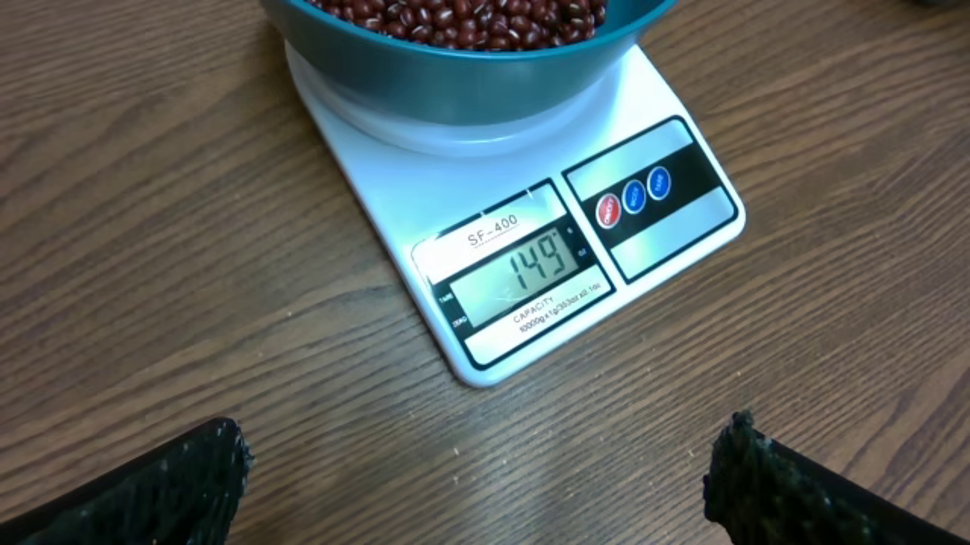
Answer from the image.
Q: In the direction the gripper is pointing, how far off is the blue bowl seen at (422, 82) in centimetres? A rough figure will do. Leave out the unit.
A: 8
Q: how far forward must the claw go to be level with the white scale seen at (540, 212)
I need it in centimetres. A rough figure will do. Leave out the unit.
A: 13
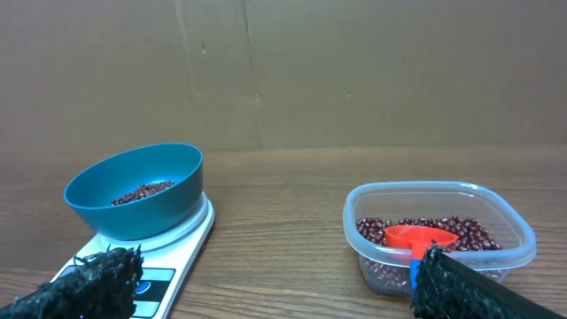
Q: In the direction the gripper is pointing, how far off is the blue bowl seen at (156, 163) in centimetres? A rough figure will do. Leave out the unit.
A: 33
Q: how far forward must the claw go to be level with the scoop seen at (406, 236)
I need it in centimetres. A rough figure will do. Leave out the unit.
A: 15
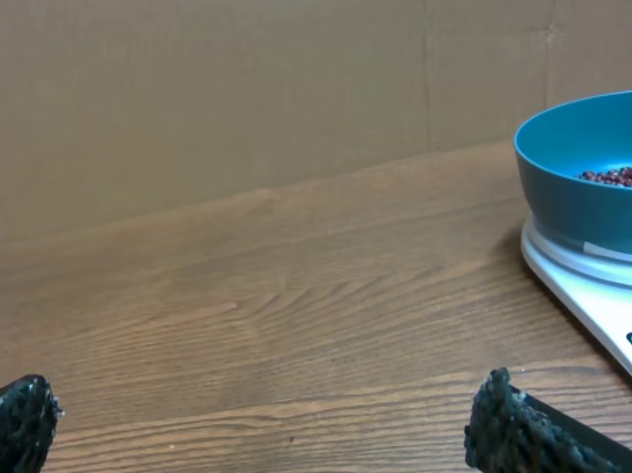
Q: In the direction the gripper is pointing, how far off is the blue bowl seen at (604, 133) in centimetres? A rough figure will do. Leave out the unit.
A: 29
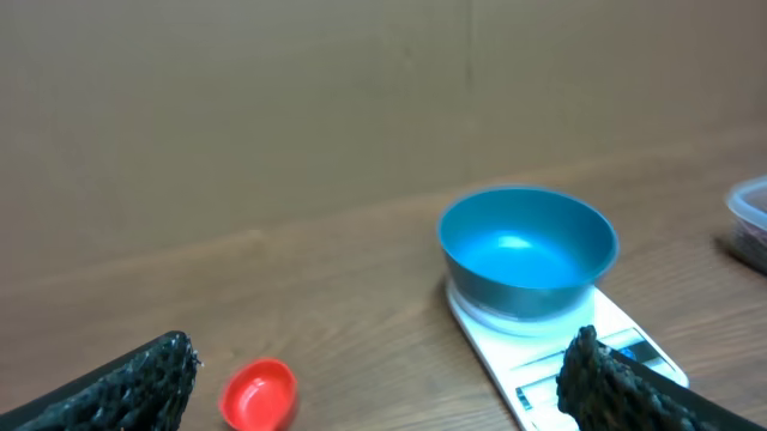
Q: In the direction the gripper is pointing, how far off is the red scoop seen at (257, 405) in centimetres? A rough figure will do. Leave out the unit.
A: 17
